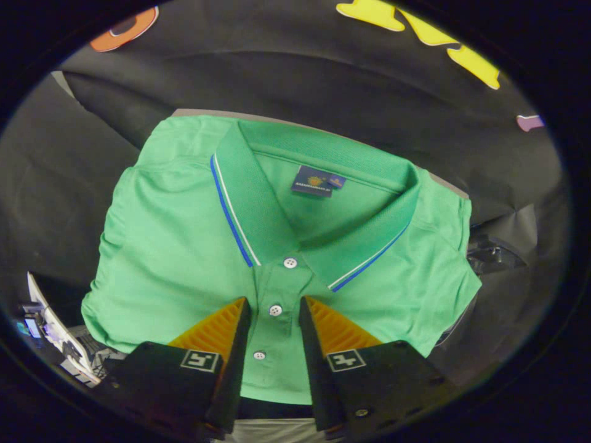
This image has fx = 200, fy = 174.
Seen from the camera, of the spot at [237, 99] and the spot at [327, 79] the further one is the spot at [237, 99].
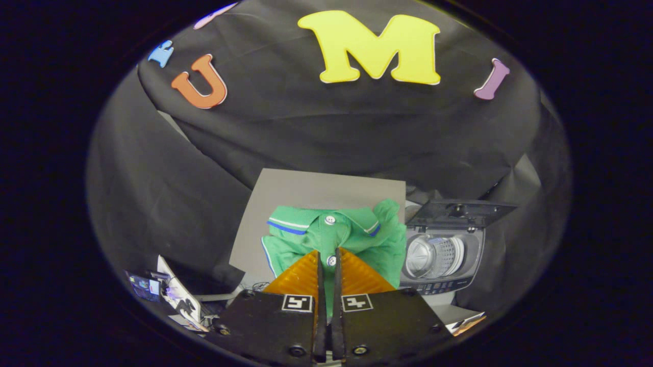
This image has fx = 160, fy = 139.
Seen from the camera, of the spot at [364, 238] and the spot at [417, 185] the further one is the spot at [417, 185].
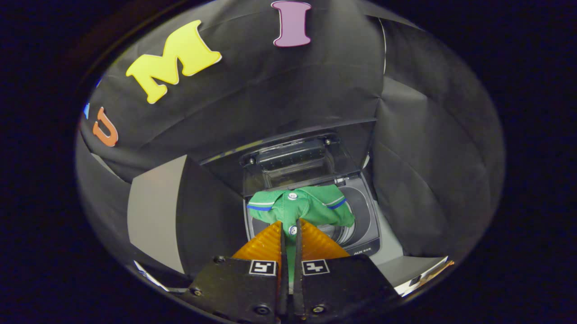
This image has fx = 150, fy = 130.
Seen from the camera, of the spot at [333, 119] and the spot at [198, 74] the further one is the spot at [333, 119].
